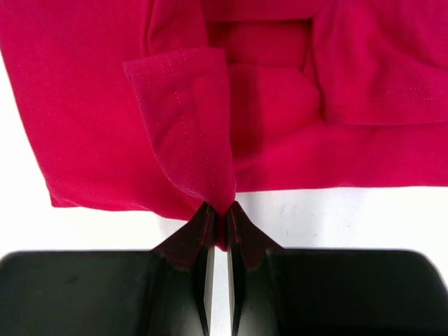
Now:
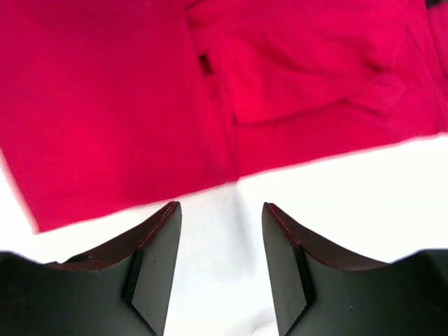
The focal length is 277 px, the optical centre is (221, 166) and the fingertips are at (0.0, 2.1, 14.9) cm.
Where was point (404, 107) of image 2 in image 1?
out of view
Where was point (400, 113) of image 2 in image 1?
out of view
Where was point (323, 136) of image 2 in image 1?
[431, 159]
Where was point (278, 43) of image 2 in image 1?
[413, 21]
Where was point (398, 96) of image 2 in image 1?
out of view
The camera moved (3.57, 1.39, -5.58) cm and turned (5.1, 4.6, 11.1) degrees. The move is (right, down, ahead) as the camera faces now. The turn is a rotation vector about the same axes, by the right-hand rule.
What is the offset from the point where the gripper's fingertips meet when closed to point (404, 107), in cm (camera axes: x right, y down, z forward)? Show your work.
Same point in image 1: out of view, so can't triangulate
Depth by eye ~ 26.3 cm
Right of the camera ~ 17.6 cm
Down from the camera ~ -5.7 cm
From the fingertips = (right, down, depth) - fingertips = (17.6, -5.7, 26.3) - (0.0, 2.1, 14.9) = (17.6, -7.8, 11.4) cm
Is that point where the fingertips would close? no
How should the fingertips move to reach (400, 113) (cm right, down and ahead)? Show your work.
Same point in image 1: out of view, so can't triangulate
Depth by eye ~ 26.5 cm
Right of the camera ~ 17.4 cm
Down from the camera ~ -5.2 cm
From the fingertips = (right, down, depth) - fingertips = (17.4, -5.2, 26.5) - (0.0, 2.1, 14.9) = (17.4, -7.3, 11.6) cm
Is that point where the fingertips would close? no
